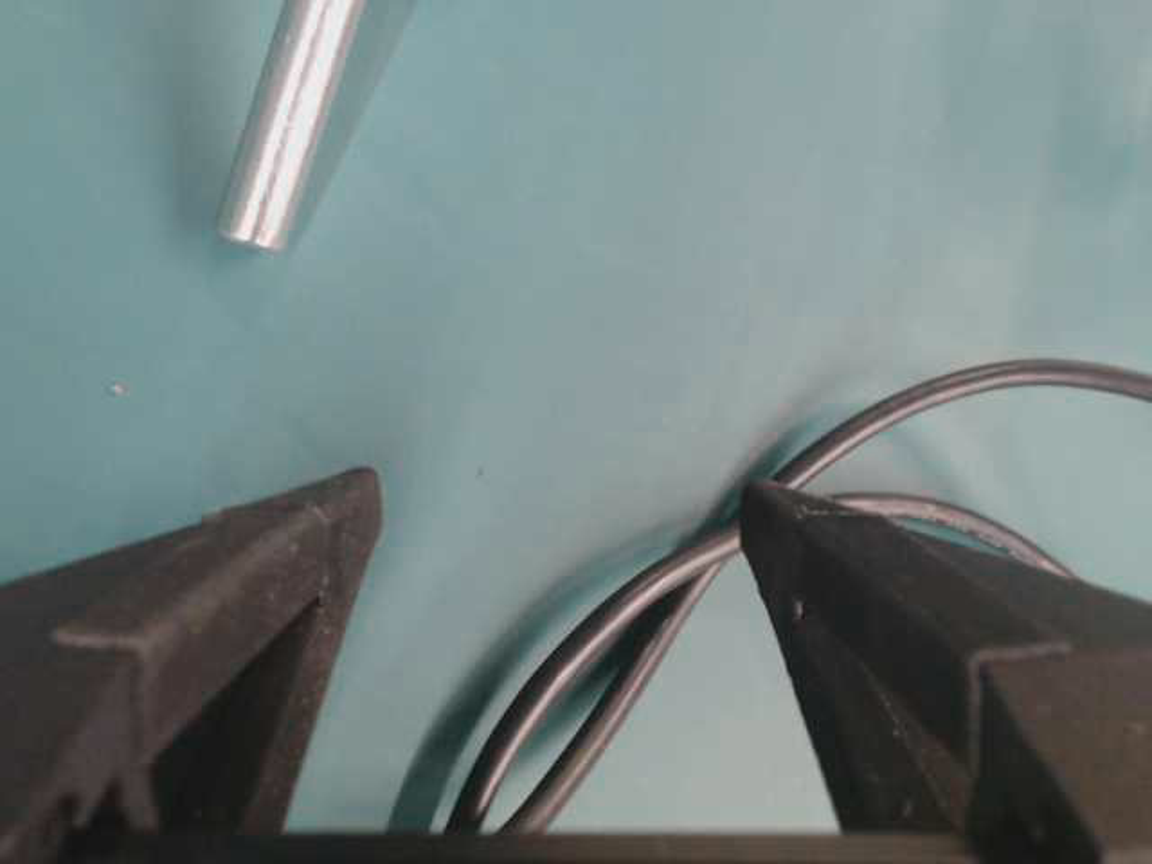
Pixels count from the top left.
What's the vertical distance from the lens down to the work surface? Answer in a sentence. The camera is 0.175 metres above the work surface.
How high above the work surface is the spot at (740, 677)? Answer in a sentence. The spot at (740, 677) is 0.000 metres above the work surface.
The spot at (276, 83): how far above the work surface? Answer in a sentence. Measured up from the work surface, the spot at (276, 83) is at 0.018 metres.
